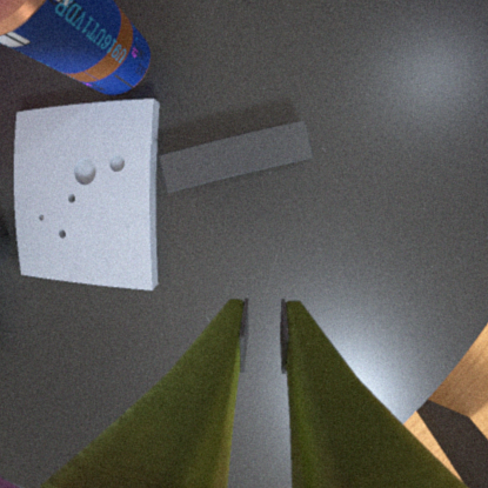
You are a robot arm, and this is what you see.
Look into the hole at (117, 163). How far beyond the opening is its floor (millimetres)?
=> 5 mm
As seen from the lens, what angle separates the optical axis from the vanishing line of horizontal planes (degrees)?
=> 77 deg
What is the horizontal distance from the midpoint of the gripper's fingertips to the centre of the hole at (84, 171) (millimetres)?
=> 138 mm
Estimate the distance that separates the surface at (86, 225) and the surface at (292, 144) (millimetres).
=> 159 mm
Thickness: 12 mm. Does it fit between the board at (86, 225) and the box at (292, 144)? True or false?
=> False
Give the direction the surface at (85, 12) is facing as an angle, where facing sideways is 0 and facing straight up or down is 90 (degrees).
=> 0 deg
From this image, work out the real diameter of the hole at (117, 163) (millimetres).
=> 12 mm
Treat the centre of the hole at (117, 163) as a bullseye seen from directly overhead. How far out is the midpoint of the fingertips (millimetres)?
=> 116 mm
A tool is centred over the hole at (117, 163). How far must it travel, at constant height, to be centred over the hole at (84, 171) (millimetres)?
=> 28 mm
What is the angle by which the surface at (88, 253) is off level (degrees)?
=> 0 deg
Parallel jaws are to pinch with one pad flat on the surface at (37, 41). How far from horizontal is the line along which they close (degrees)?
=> 0 deg
